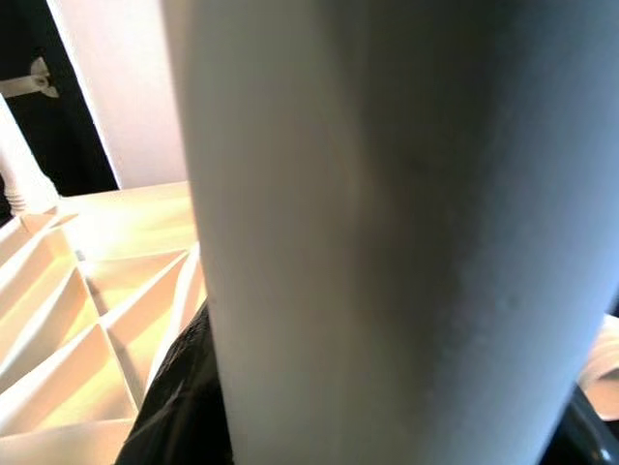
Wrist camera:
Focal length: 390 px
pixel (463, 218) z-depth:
4.7 centimeters
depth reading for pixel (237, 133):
4.9 centimeters
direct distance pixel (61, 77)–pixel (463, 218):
61.5 centimeters
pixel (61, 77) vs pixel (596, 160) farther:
Pixel (61, 77)
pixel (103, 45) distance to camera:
50.2 centimeters
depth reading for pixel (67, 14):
48.7 centimeters
